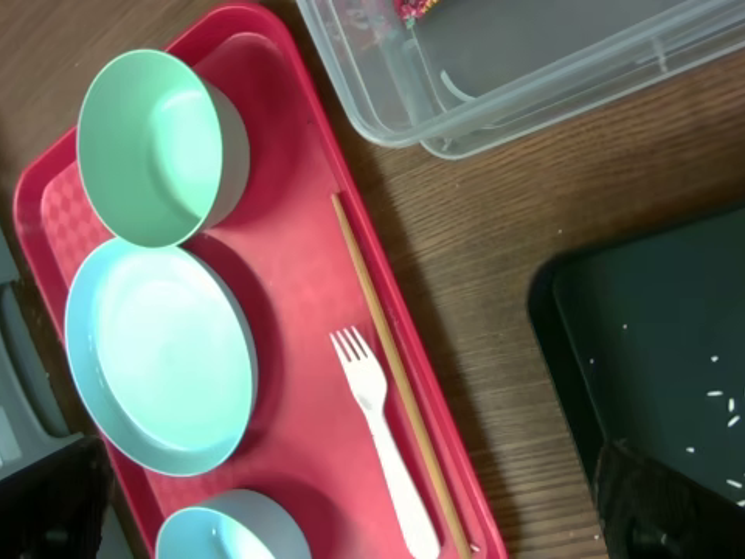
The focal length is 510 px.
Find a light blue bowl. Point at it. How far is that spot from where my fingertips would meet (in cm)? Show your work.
Where the fingertips would meet: pixel (351, 463), depth ≈ 9.5 cm
Light blue bowl: pixel (258, 527), depth ≈ 33.6 cm
Ahead = object depth - fingertip depth = 33.6 - 9.5 = 24.1 cm
Right of the fingertips ≈ -6.3 cm
Down from the fingertips ≈ 13.2 cm
Distance = √(ahead² + right² + down²) = √(24.1² + (-6.3)² + 13.2²) = 28.2 cm
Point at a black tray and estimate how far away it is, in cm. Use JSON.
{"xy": [655, 302], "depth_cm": 24.6}
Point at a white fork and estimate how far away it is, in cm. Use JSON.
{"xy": [362, 367], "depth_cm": 31.3}
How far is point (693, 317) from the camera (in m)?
0.240
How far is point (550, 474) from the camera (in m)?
0.283
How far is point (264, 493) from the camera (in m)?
0.370
